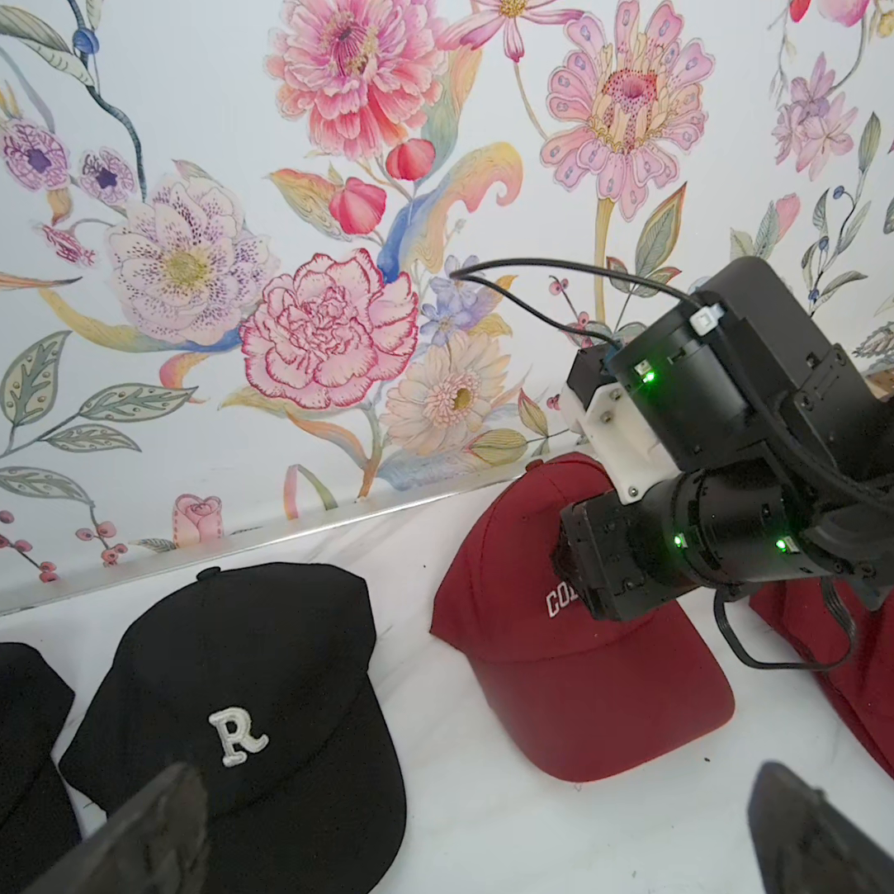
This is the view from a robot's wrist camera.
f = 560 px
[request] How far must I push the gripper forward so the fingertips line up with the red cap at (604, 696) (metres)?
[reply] 0.199 m
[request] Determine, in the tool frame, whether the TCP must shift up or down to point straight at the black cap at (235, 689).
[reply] down
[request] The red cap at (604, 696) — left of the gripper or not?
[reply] no
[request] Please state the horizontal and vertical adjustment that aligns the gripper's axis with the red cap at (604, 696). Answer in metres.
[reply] right: 0.081 m and down: 0.189 m
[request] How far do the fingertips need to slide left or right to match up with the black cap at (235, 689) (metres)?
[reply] left: 0.143 m
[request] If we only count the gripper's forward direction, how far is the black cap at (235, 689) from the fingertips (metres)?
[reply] 0.178 m
